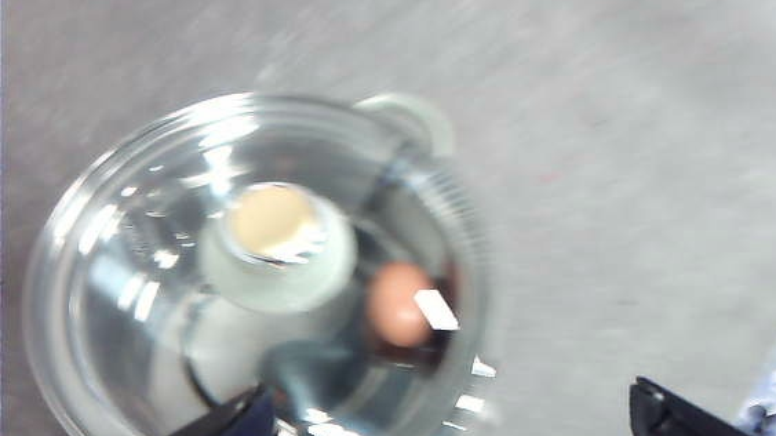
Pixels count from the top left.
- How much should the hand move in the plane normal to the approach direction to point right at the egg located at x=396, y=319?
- left: 3.6 centimetres, down: 9.8 centimetres
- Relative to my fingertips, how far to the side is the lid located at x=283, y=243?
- left: 7.7 centimetres
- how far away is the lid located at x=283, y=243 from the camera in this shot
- 28.8 centimetres
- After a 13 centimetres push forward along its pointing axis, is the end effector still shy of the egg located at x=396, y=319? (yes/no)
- yes
